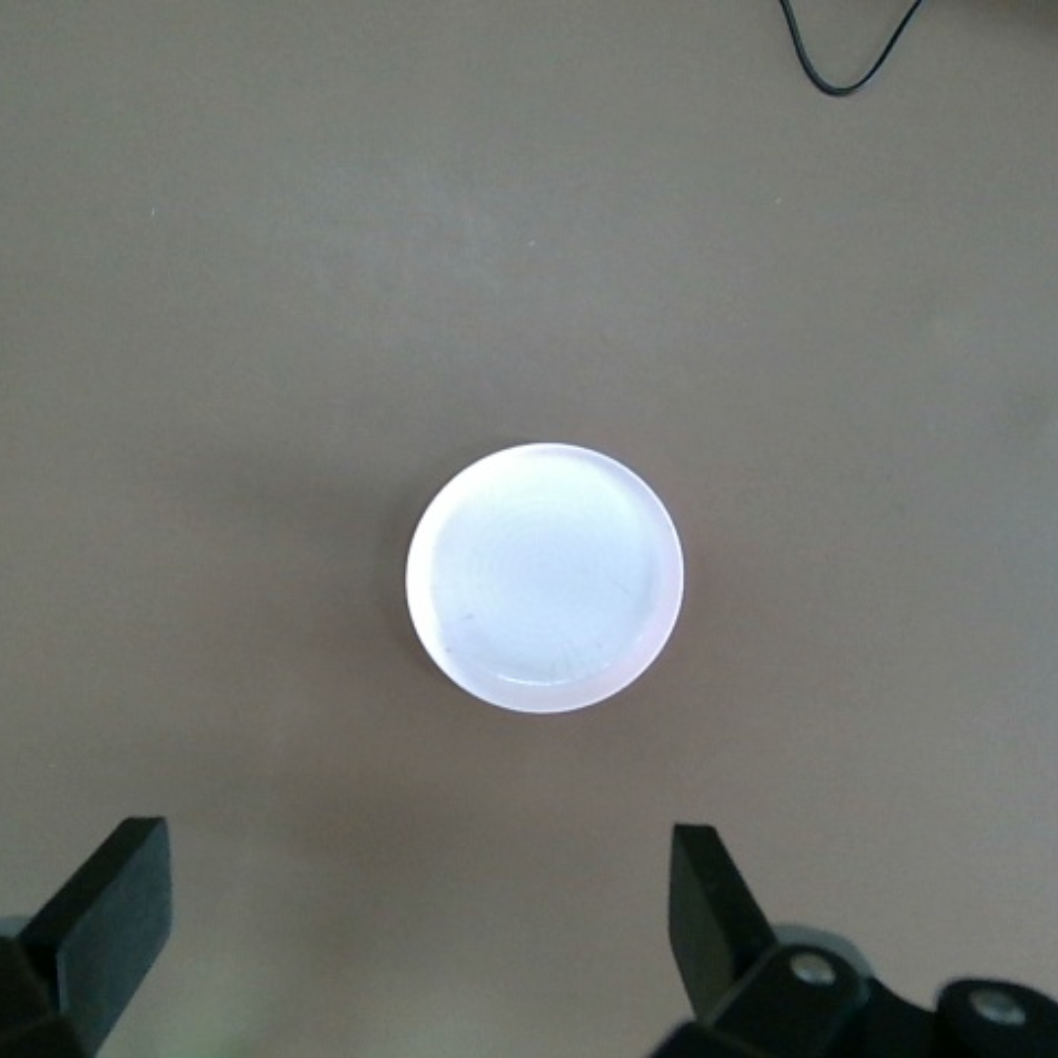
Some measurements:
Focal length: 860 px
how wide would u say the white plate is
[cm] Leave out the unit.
18.6
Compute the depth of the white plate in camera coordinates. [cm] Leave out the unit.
58.4
